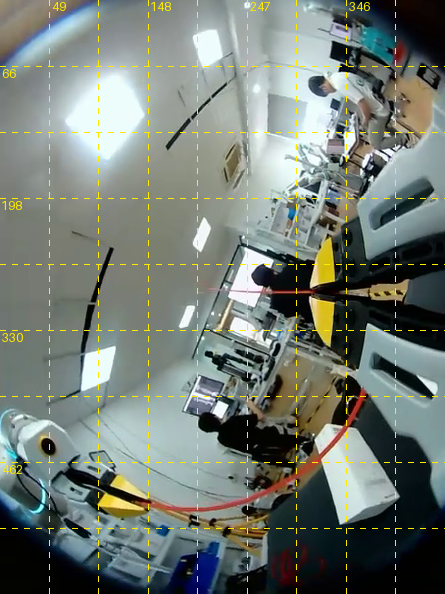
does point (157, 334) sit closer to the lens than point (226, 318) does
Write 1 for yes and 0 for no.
1
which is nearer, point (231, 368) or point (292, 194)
point (292, 194)
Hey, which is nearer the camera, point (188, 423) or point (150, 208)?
The closer one is point (150, 208).
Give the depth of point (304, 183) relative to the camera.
It's roughly 2.15 meters from the lens.
